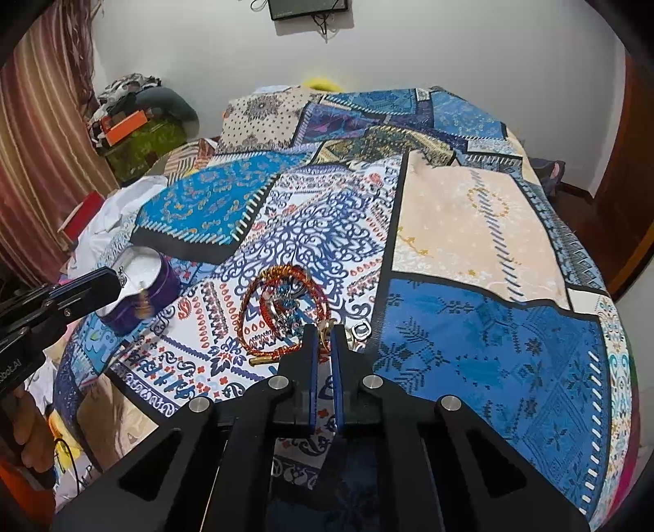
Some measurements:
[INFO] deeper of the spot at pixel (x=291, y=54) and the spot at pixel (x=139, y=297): the spot at pixel (x=291, y=54)
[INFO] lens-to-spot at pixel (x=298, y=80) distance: 111.7 cm
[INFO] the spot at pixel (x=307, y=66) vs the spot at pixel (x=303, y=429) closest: the spot at pixel (x=303, y=429)
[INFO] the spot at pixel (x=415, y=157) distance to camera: 26.1 cm
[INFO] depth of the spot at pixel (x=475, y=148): 40.2 cm
